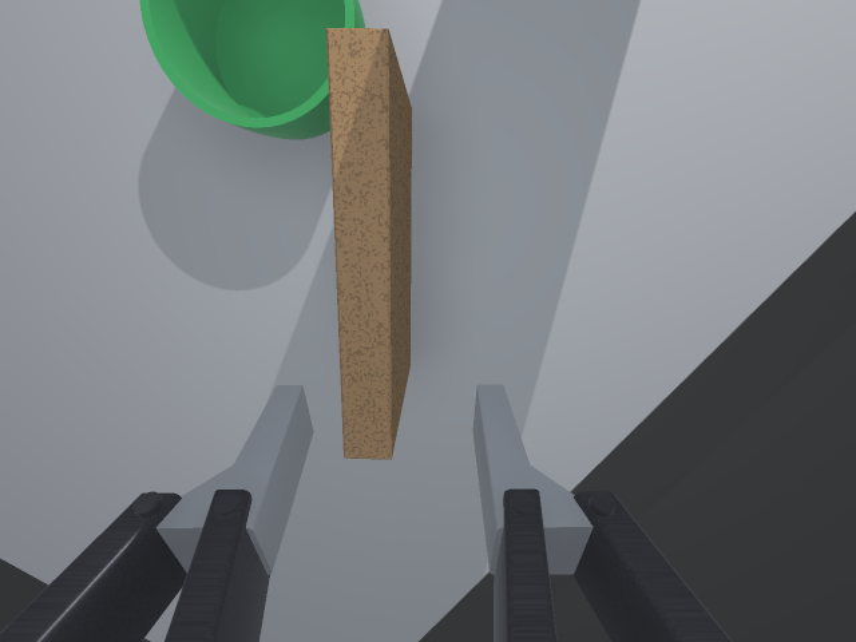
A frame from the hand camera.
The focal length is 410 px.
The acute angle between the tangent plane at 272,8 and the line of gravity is 90 degrees.
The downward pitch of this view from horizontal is 75 degrees.
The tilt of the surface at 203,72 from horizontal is 87 degrees.
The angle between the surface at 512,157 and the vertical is 90 degrees.
